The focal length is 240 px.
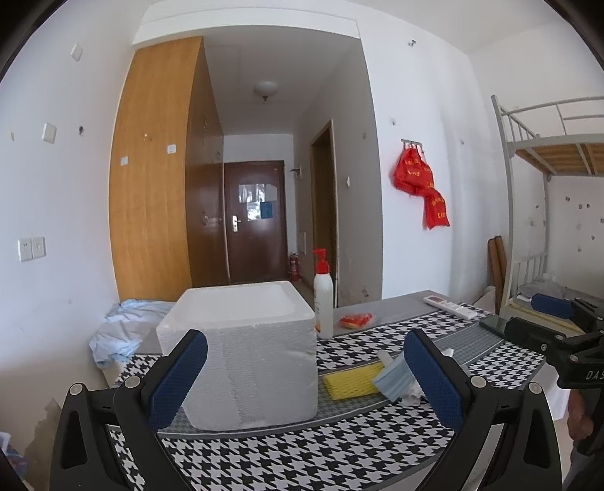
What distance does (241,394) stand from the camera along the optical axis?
23.0 cm

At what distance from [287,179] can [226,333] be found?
3.932 m

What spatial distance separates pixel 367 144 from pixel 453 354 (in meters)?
1.578

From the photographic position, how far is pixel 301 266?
149.60 inches

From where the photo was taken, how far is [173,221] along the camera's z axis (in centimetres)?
131.6

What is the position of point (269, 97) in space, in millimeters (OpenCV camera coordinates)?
(-404, -1848, 2532)

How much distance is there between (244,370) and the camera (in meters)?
0.229

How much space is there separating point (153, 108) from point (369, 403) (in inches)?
72.88

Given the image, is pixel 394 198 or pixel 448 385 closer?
pixel 448 385

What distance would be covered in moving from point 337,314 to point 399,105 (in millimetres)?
1655

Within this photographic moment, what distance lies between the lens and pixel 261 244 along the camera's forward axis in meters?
3.953

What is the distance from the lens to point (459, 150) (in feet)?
5.438

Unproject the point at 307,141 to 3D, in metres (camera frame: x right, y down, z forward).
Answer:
(0.067, -1.461, 3.120)

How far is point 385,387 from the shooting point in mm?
281

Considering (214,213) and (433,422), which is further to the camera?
(214,213)

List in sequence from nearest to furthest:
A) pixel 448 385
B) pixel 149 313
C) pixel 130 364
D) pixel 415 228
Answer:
pixel 448 385 → pixel 130 364 → pixel 149 313 → pixel 415 228

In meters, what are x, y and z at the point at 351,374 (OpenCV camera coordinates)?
(0.081, 0.209, 0.340)

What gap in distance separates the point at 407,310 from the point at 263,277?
3.537 meters

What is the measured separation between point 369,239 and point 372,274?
26.2 cm

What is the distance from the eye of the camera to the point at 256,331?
228mm

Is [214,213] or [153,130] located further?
[214,213]

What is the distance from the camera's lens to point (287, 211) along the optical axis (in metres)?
4.009

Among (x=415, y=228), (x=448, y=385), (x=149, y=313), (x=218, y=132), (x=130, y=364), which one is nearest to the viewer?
(x=448, y=385)
